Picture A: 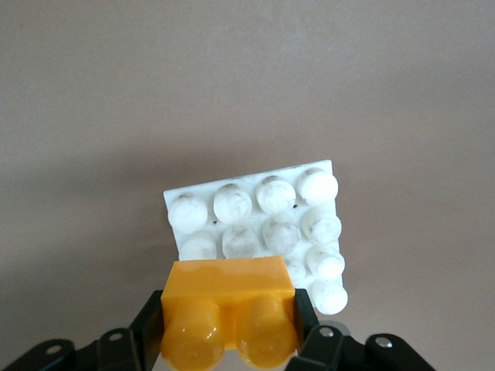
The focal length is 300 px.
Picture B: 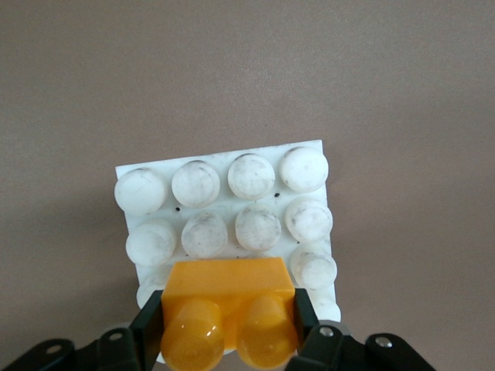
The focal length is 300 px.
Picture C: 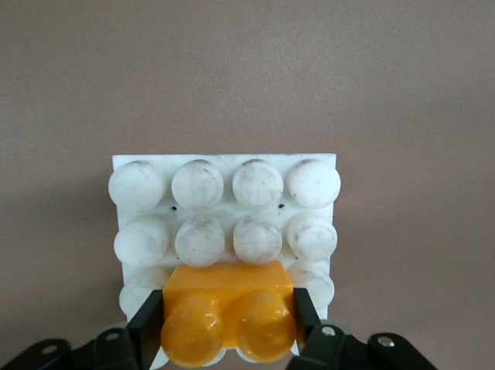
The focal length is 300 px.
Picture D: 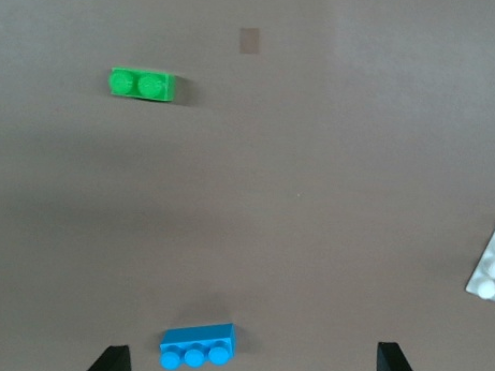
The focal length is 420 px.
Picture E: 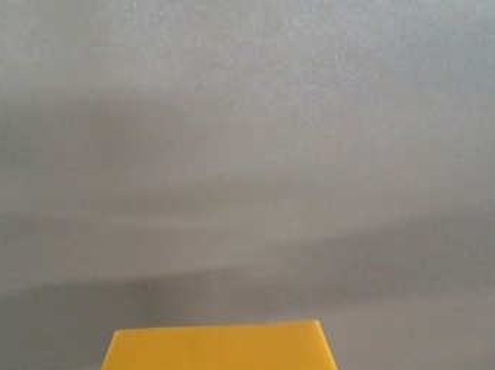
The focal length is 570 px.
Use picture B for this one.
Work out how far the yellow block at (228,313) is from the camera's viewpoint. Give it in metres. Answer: 0.132 metres
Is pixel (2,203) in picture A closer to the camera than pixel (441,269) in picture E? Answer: yep
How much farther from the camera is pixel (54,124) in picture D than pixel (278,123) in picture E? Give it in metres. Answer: 0.293 metres
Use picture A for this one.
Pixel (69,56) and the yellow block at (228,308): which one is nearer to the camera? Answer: the yellow block at (228,308)
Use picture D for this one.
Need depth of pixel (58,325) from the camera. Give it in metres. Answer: 0.595 metres
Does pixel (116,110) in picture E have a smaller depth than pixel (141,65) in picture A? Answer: nope
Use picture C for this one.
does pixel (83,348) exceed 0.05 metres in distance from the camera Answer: yep
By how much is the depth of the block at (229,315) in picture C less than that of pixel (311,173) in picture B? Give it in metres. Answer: 0.031 metres
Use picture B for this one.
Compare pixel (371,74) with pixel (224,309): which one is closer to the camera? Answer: pixel (224,309)
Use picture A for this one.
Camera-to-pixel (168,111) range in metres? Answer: 0.209 metres
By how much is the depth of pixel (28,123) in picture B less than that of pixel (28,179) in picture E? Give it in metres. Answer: 0.062 metres
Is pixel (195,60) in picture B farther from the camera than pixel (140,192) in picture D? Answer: nope
